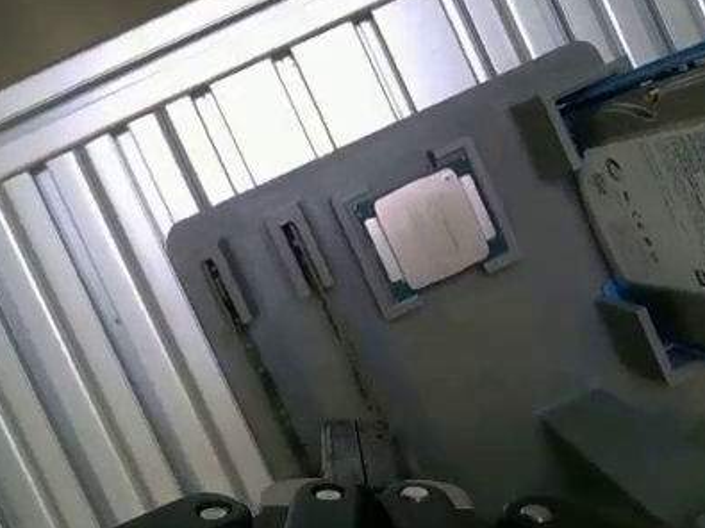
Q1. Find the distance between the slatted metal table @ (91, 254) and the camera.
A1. 30.7 cm

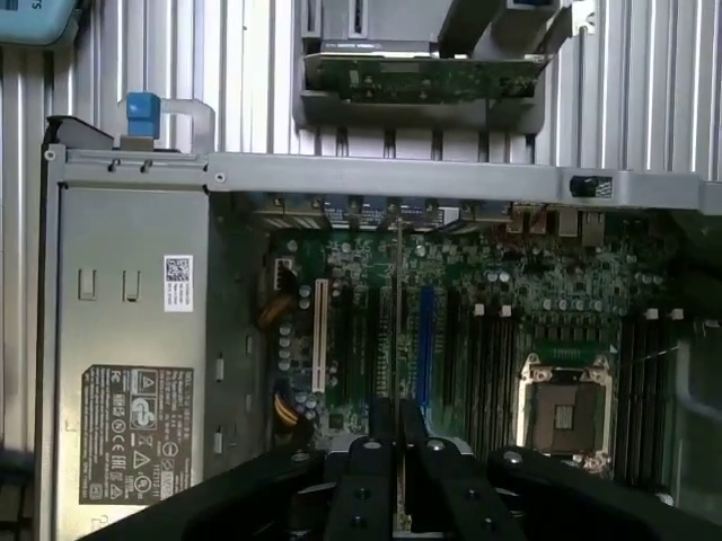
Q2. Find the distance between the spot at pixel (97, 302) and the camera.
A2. 19.8 cm

